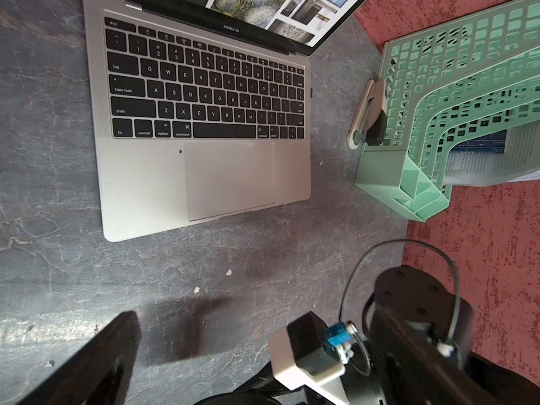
### Does the TCP fall short of the laptop after 45 cm along its heading?
no

